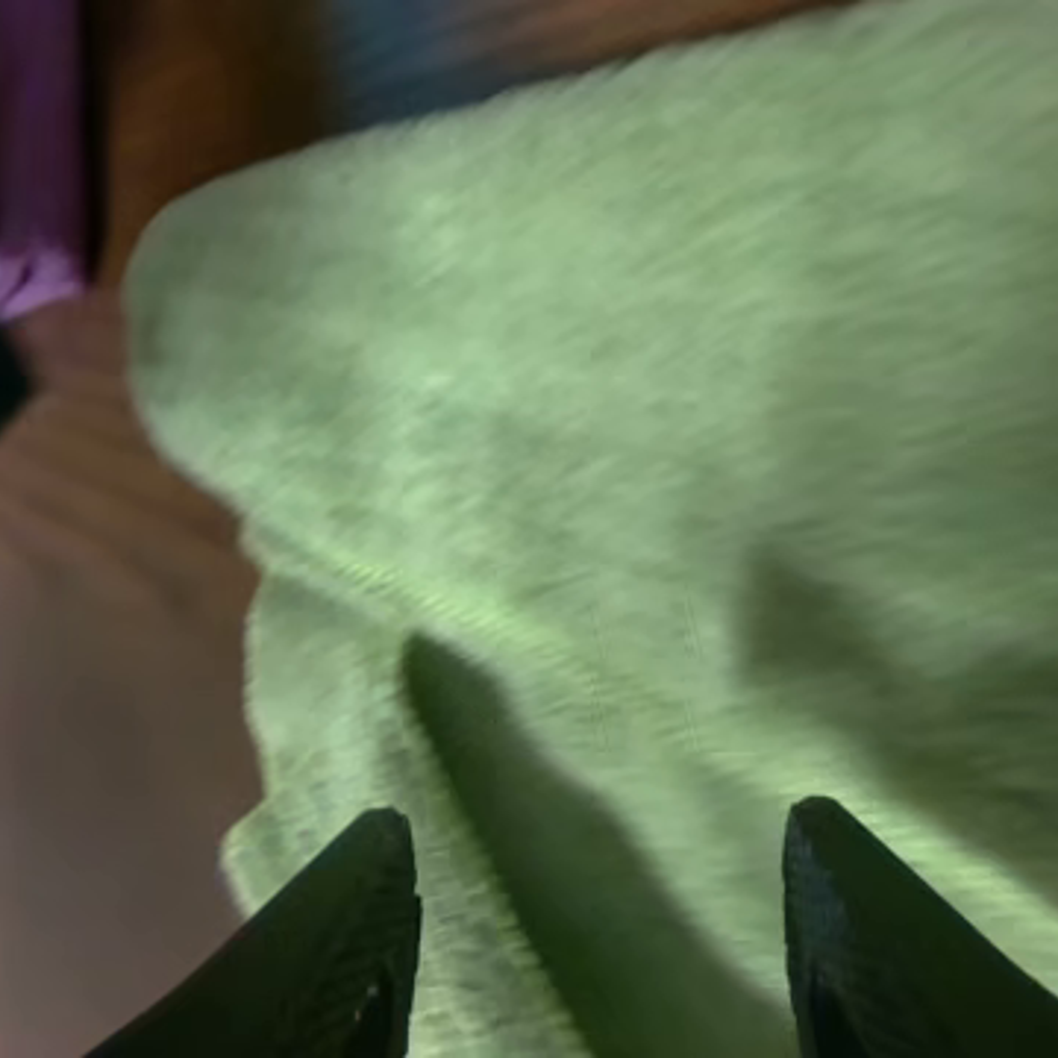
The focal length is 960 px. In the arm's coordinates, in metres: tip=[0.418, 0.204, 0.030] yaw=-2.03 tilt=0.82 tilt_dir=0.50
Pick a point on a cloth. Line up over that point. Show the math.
Cloth: pixel (886, 442)
Spot straight below the gripper: (752, 805)
Offset right in the picture ≈ 0.019 m
Offset up in the picture ≈ 0.044 m
Picture right, in the arm's axes = (cos(yaw), sin(yaw)) = (cos(-2.03), sin(-2.03)) = (-0.443, -0.896)
Picture up, in the arm's axes = (-sin(yaw), cos(yaw)) = (0.896, -0.443)
Move = offset right · picture right + offset up · picture up = 0.019 · (-0.443, -0.896) + 0.044 · (0.896, -0.443) = (0.031, -0.037) m
Goal = tip + move = (0.418, 0.204) + (0.031, -0.037) = (0.449, 0.167) m
Length of the move = √(0.031² + (-0.037)²) = 0.048 m
Lined up before the move (within 0.02 m)? 0.048 ≥ 0.02, so no
